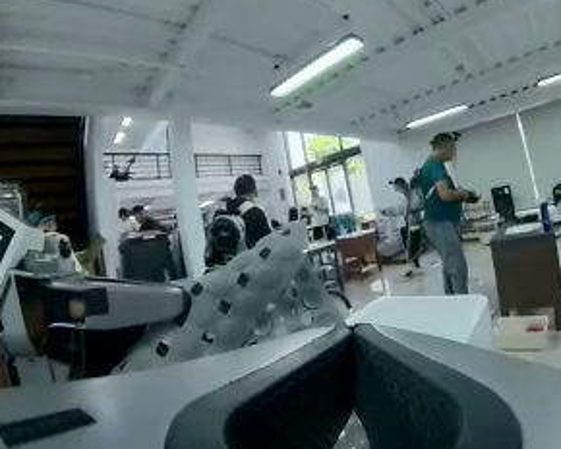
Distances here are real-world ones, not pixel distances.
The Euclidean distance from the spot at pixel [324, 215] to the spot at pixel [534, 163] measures 3.72 m.
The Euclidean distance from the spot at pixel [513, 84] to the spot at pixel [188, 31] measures 4.56 m.
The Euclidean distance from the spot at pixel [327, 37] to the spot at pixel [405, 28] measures 0.80 m.
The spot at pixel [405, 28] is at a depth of 2.30 m.
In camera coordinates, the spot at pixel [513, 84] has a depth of 3.24 m.
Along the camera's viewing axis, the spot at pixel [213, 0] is 1.78 m out.
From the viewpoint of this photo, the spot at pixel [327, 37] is 2.47 m away.
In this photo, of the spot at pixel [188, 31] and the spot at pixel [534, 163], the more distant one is the spot at pixel [534, 163].
